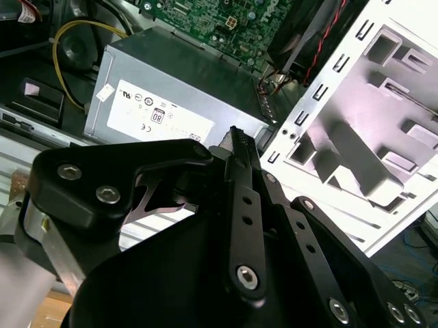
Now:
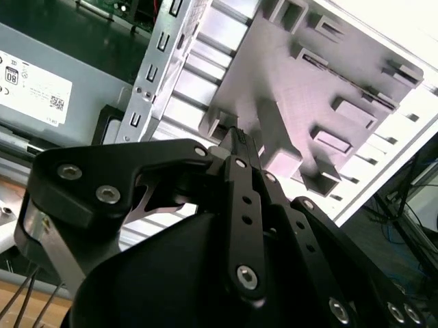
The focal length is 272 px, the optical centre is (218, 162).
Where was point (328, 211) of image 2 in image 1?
[381, 224]
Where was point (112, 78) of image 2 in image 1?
[253, 119]
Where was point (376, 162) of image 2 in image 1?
[435, 178]
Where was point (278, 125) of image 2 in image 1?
[367, 151]
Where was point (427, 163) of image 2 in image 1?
out of view
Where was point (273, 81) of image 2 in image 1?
[349, 106]
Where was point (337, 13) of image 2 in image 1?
[419, 44]
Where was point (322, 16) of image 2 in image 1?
[410, 49]
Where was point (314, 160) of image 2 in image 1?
hidden
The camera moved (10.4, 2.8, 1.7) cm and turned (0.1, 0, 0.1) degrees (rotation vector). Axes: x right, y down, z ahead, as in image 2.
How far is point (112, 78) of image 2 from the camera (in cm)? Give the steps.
Match in image 1: (253, 119)
Lens distortion: small
Corrected for the turn = (253, 119) rotated by (-0.1, 0, -0.1) degrees = (253, 119)
Parallax in x = 253 − 112 = 141 px
Pixels from centre = 253 − 218 = 35 px
Depth = (focal length × move right − pixels from centre × move ahead) ÷ parallax = (272 × 10.4 − 35 × 1.7) ÷ 141 = (2828.8 − 59.5) ÷ 141 = 2769.3 ÷ 141 = 19.6 cm
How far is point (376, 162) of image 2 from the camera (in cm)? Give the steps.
Match in image 1: (435, 178)
Lens distortion: small
Corrected for the turn = (435, 178) rotated by (-0.1, 0, -0.1) degrees = (435, 178)
Parallax in x = 435 − 376 = 59 px
Pixels from centre = 435 − 218 = 217 px
Depth = (focal length × move right − pixels from centre × move ahead) ÷ parallax = (272 × 10.4 − 217 × 1.7) ÷ 59 = (2828.8 − 368.9) ÷ 59 = 2459.9 ÷ 59 = 41.7 cm
